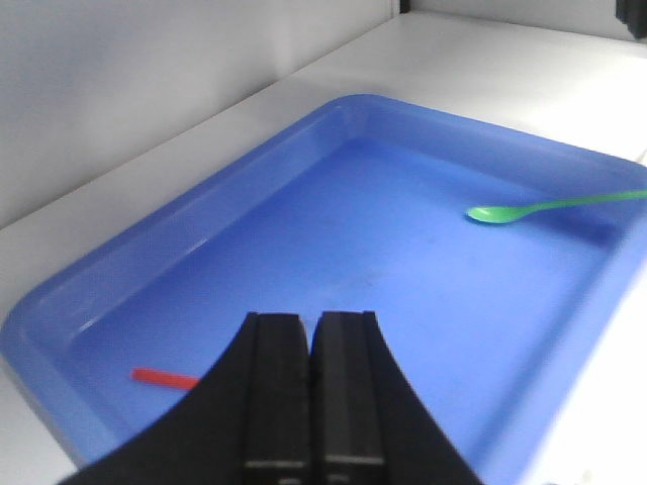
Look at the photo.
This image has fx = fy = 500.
As seen in the photo, which lies farther from the camera: the green spoon at x=494, y=214 or point x=41, y=234? Use a full sentence. -> Between point x=41, y=234 and the green spoon at x=494, y=214, the one that lies farther from the camera is point x=41, y=234.
Depth reading at point x=17, y=150, in centimeters? Use a full sentence. -> The distance from the camera to point x=17, y=150 is 39.4 cm.
Is point x=177, y=347 or point x=141, y=102 the nearer one? Use a full sentence. -> In this photo, of point x=177, y=347 and point x=141, y=102, the one closer to the camera is point x=177, y=347.
As seen in the photo, which lies farther from the camera: point x=242, y=438 or point x=154, y=174? Use a full sentence. -> Measured from the camera, the farther of point x=242, y=438 and point x=154, y=174 is point x=154, y=174.
How much is the distance from the green spoon at x=494, y=214 to point x=177, y=347, in centimeters? Use a full sentence. -> The distance separating the green spoon at x=494, y=214 and point x=177, y=347 is roughly 21.2 cm.
